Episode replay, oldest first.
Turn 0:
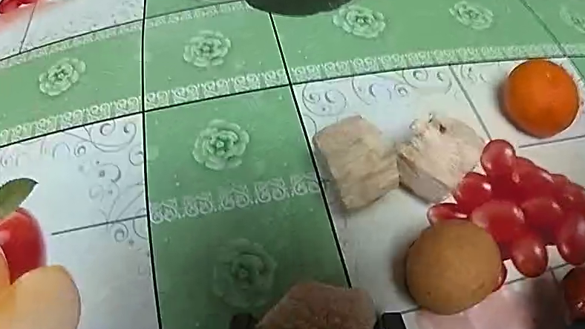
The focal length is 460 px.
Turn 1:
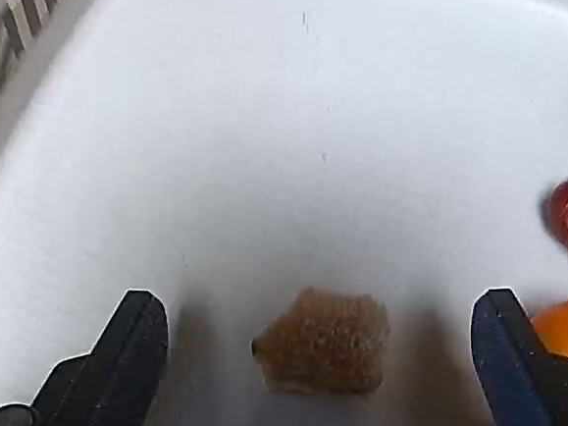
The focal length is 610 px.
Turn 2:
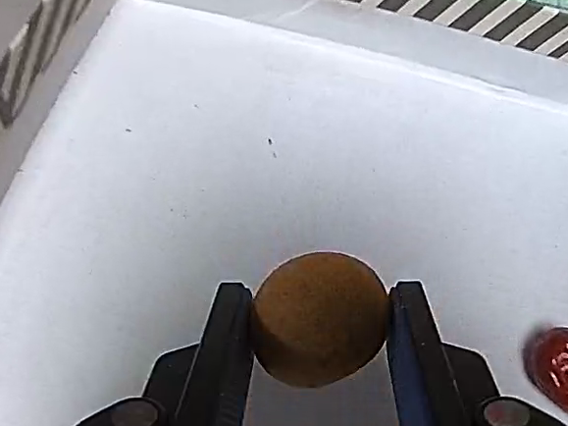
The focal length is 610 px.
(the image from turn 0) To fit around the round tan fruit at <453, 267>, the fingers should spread 2.9 cm.
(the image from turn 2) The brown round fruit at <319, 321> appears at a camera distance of 10.8 cm.
